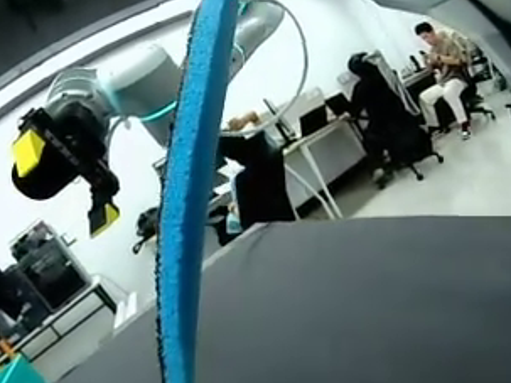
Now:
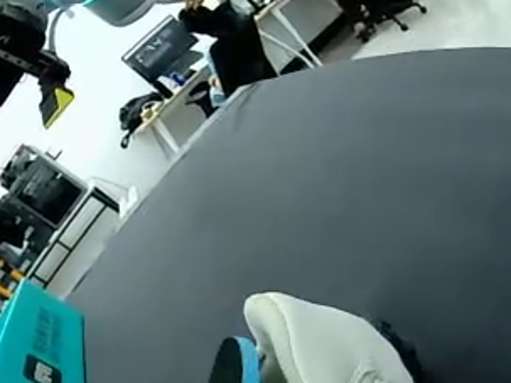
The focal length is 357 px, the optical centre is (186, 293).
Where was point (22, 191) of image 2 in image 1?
[30, 267]
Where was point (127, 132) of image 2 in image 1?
[141, 239]
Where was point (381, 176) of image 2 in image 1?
[363, 335]
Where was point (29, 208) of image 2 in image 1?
[32, 285]
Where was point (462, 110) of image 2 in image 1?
[446, 279]
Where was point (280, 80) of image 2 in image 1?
[294, 225]
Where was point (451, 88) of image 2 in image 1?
[441, 257]
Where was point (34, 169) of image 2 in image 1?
[47, 249]
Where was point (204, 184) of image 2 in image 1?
[207, 313]
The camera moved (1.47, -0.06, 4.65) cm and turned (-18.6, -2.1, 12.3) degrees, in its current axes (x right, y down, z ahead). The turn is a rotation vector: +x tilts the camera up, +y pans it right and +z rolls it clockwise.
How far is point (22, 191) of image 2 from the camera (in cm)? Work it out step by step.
Match in image 1: (30, 267)
Lens distortion: too large to triangulate
Estimated depth: about 234.2 cm
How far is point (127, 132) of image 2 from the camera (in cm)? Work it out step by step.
Match in image 1: (141, 239)
Lens distortion: too large to triangulate
Estimated depth: about 272.7 cm
